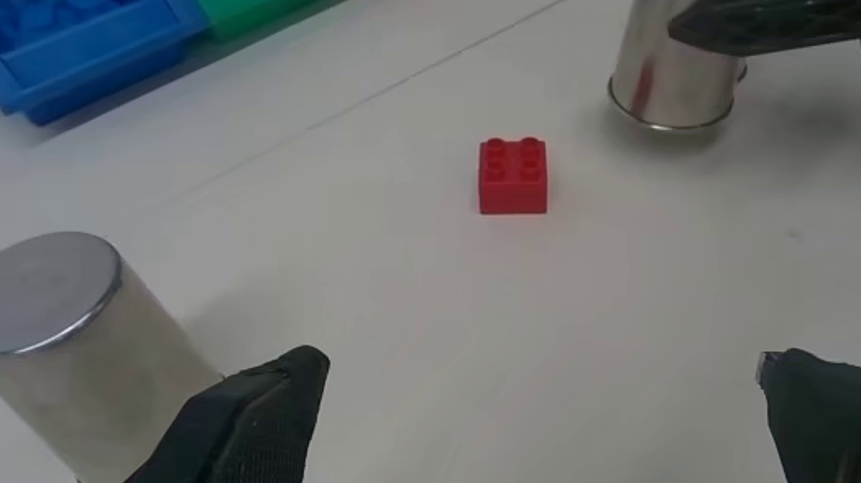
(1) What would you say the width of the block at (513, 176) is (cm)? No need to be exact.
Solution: I'd put it at 3 centimetres.
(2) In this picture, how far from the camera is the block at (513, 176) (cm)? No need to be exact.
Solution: That's 29 centimetres.
